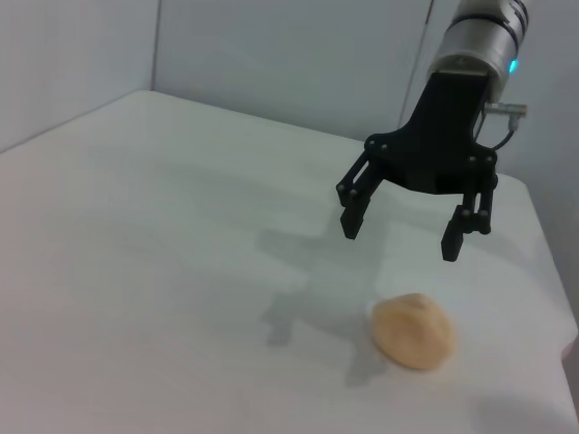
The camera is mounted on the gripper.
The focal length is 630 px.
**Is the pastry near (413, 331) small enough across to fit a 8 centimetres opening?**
yes

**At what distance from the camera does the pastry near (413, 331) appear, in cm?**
45.5

